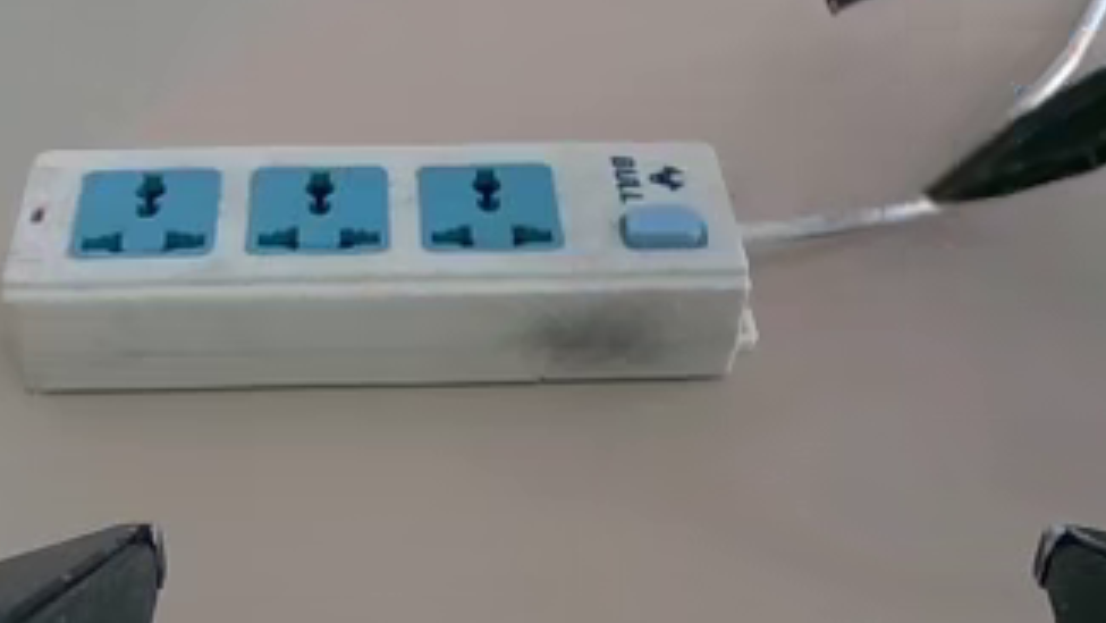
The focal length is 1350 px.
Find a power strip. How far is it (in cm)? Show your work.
Position in the image: (488, 260)
Edges: (4, 272), (742, 257)
Size in the image = √((742 - 4)² + (272 - 257)²) = 738 px
Physical size ≈ 17.1 cm
Distance = focal length × physical size / size in the image = 1350 × 17.1 / 738 = 31.3 cm
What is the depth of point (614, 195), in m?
0.331
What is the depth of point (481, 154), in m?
0.341
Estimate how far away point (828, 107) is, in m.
0.422
